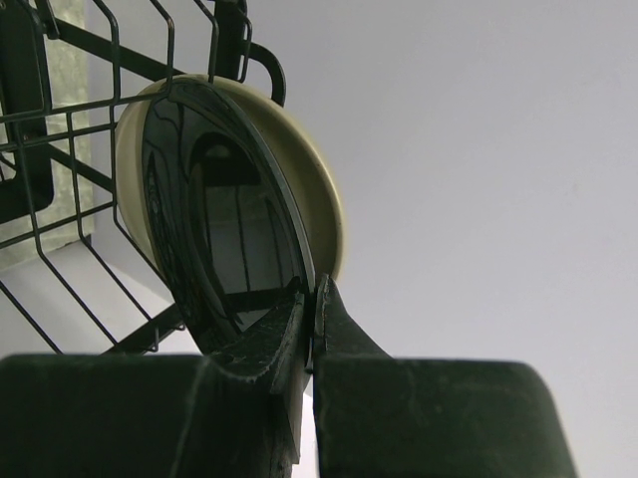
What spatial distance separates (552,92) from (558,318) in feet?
0.522

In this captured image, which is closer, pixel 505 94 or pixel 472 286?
pixel 505 94

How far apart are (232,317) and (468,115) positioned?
0.636 ft

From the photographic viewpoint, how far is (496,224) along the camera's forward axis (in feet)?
0.905

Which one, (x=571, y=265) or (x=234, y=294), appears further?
(x=571, y=265)

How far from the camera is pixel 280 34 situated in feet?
0.941

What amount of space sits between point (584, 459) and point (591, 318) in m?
0.135

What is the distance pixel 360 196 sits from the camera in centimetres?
31.2

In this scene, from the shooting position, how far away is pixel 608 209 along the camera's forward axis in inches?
9.60

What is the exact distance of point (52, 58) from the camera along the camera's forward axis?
1.145 ft

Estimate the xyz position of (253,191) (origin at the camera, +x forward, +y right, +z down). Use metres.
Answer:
(0.160, -0.030, -0.019)

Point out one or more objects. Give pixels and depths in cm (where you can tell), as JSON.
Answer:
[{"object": "black plate", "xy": [214, 213], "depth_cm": 17.5}, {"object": "rack", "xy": [101, 100]}]

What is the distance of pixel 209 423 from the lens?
0.125 ft

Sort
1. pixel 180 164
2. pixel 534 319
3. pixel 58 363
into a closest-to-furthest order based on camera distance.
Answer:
1. pixel 58 363
2. pixel 180 164
3. pixel 534 319

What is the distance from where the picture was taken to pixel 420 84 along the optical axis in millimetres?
260

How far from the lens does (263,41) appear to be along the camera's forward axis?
0.966 feet

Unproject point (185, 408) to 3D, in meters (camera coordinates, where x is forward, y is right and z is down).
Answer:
(0.032, -0.012, 0.014)

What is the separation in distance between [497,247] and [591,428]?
0.557 ft
